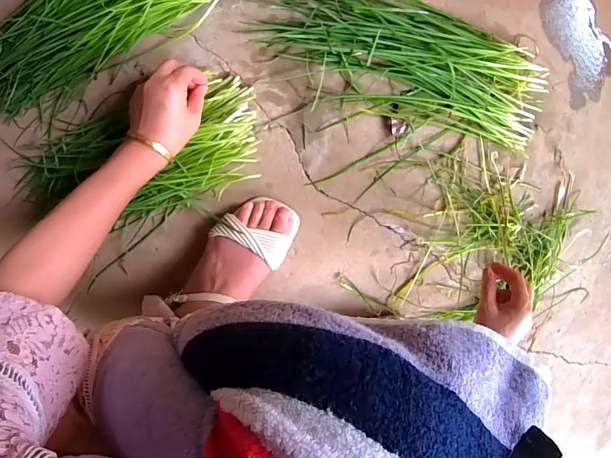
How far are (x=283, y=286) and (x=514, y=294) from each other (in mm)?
299

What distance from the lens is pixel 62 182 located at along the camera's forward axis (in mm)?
476

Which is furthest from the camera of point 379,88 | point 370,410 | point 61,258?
point 379,88

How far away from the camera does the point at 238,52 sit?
442 mm

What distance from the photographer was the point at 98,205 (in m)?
0.343

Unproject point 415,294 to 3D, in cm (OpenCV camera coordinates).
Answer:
(15.5, 8.8, 55.1)

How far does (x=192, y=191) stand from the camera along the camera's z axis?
0.490 meters

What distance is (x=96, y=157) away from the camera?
45.3 centimetres

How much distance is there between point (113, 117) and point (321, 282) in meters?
0.342

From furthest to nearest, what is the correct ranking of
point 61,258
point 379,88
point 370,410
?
point 379,88
point 61,258
point 370,410

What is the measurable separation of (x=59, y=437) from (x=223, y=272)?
0.877ft

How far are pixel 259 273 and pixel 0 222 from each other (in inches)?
16.92

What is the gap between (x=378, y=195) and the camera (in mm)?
503

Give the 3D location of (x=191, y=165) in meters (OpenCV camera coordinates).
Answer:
(-0.126, -0.071, 0.443)

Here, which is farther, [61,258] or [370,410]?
[61,258]

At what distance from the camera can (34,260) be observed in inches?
11.12

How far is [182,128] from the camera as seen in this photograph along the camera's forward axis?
0.395 m

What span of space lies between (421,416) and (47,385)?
0.214 meters

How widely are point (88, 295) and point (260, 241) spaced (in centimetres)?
30.0

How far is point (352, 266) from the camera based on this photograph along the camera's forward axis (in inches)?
21.18

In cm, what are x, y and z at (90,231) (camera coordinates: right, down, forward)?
(-19.3, 0.3, 33.7)
